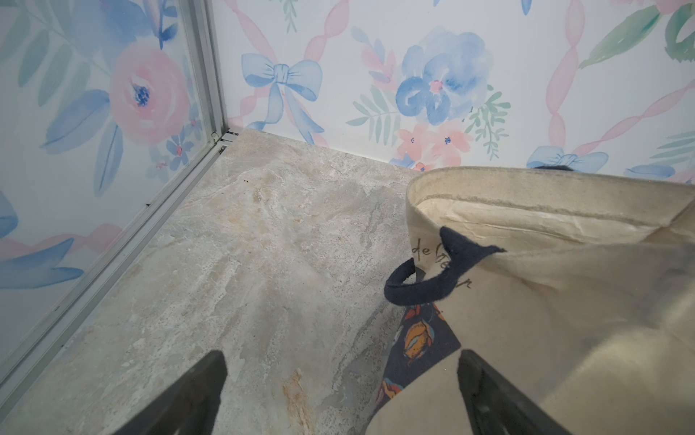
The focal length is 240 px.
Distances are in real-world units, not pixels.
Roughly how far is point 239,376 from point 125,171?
291 millimetres

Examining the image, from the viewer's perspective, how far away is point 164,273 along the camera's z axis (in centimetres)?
26.0

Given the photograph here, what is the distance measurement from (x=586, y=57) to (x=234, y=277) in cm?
59.3

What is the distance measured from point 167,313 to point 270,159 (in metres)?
0.267

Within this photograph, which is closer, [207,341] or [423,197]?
[423,197]

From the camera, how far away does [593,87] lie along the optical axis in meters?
0.401

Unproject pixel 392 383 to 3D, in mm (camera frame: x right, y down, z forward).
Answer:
(36, 112, 179)

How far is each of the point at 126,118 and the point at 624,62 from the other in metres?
0.723

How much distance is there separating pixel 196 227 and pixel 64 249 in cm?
12.7

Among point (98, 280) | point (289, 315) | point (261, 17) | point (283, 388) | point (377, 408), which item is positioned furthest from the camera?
point (261, 17)

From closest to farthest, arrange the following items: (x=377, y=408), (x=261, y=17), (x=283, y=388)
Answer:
1. (x=377, y=408)
2. (x=283, y=388)
3. (x=261, y=17)

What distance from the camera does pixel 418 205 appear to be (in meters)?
0.201

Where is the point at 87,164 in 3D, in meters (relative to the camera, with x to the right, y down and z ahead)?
(-0.285, -0.060, 0.270)

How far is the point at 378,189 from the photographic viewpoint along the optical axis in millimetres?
426

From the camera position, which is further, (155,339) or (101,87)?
(101,87)

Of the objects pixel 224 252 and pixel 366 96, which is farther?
pixel 366 96

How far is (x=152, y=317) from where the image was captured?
23.1 centimetres

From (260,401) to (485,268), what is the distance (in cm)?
20.4

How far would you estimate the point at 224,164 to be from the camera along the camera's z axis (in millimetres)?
393

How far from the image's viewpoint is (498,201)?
7.40 inches

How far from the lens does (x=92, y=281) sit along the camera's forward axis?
278mm

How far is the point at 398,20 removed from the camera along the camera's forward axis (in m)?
0.372

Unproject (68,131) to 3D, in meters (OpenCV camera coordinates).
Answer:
(-0.277, -0.085, 0.245)
